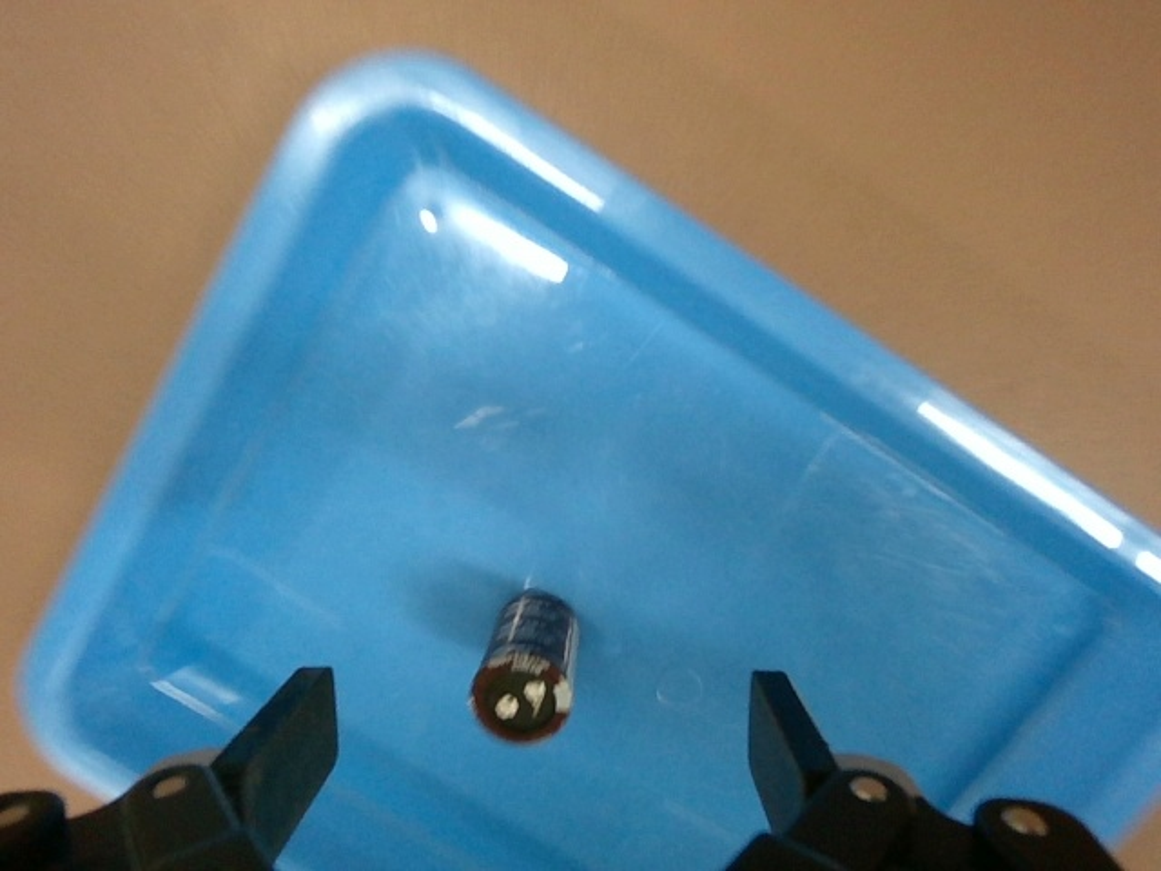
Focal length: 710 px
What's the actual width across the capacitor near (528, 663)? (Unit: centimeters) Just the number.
2.9
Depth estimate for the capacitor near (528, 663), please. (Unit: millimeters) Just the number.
203
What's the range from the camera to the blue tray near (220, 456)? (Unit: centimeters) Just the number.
22.9
